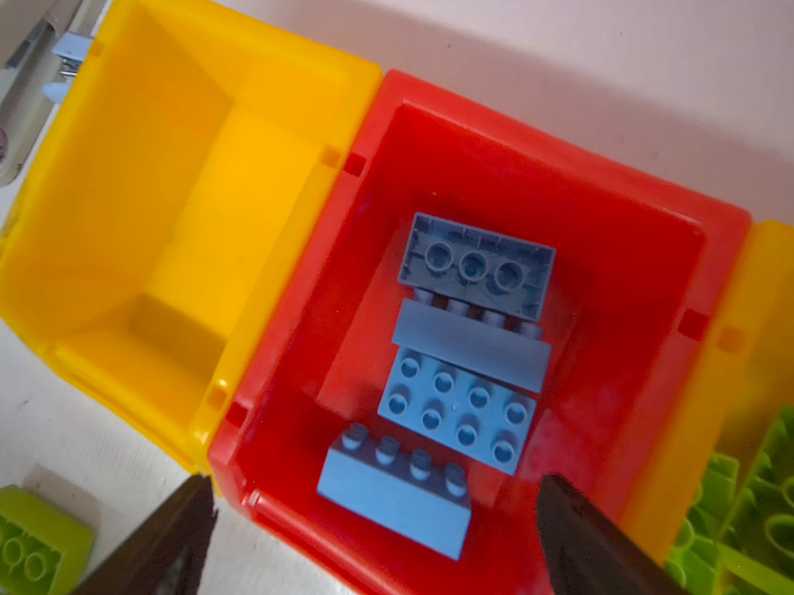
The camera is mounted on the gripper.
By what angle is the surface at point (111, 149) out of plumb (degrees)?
0
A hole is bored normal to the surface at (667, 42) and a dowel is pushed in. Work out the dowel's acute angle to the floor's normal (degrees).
0
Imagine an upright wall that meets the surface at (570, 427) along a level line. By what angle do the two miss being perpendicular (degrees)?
87
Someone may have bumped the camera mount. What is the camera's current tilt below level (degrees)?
83
